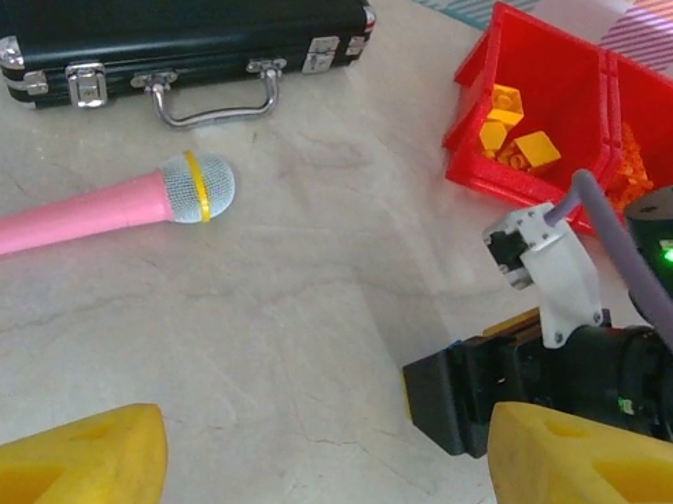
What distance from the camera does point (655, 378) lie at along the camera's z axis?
237mm

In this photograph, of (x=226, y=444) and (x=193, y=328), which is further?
(x=193, y=328)

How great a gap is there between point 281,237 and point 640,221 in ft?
0.842

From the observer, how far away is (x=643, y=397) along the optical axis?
240mm

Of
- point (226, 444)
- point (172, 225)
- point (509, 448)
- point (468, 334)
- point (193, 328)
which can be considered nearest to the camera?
point (509, 448)

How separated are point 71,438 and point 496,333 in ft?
0.850

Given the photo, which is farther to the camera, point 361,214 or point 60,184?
point 361,214

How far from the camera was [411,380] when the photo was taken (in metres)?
0.324

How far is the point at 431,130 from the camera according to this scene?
510mm

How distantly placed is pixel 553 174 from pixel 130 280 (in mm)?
381

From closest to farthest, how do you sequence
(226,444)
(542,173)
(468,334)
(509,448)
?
(509,448) → (226,444) → (468,334) → (542,173)

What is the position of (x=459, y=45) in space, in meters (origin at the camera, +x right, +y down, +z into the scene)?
(0.134, -0.224, 0.578)

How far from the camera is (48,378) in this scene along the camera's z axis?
0.329 meters

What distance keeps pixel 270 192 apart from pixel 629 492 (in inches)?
14.88

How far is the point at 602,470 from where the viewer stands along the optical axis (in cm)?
7.0

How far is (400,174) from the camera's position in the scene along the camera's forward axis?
0.477 m

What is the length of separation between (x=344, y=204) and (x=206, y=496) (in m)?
0.237

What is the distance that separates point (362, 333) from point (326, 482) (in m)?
0.105

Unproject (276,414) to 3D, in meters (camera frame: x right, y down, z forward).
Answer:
(-0.040, 0.108, 0.360)

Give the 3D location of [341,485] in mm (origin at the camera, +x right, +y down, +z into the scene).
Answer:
(3, 151, 354)

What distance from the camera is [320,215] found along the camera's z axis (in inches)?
17.14

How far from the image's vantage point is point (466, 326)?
432mm

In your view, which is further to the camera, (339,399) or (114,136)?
(114,136)
